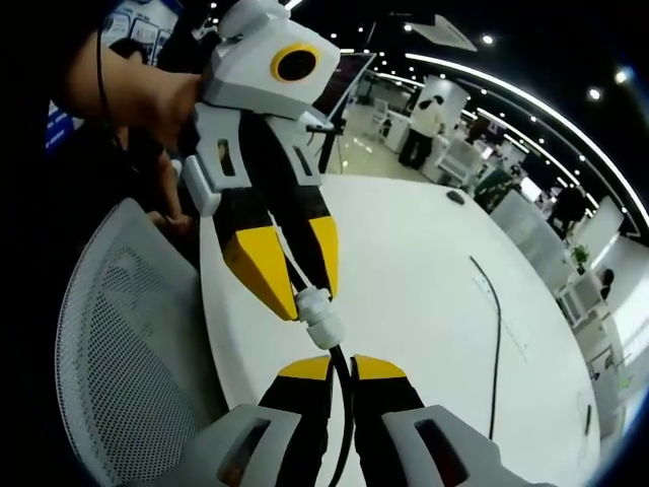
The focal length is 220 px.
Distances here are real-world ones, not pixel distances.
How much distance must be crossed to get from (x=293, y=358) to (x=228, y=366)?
84 mm

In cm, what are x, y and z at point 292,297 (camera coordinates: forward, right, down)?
(10.1, -2.0, 2.2)

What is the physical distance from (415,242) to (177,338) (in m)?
0.508

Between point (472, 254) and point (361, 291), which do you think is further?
point (472, 254)

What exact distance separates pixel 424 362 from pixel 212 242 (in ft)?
1.319

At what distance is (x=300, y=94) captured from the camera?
10.9 centimetres

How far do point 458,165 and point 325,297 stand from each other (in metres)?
3.122

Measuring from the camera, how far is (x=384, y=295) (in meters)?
0.359

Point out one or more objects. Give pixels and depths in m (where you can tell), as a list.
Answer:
- mesh chair (113, 346)
- cable (342, 378)
- gland (316, 311): 0.104 m

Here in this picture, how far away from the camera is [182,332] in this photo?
20.4cm

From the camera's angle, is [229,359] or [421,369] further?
[421,369]

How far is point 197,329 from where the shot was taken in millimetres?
233

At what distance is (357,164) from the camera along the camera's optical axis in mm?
2844

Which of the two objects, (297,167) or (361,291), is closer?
(297,167)

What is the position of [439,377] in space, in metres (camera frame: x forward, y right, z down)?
(0.269, 0.167, 0.199)

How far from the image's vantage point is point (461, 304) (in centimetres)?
39.7

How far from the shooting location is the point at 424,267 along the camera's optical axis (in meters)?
0.444

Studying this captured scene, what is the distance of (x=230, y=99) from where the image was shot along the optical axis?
0.085 metres
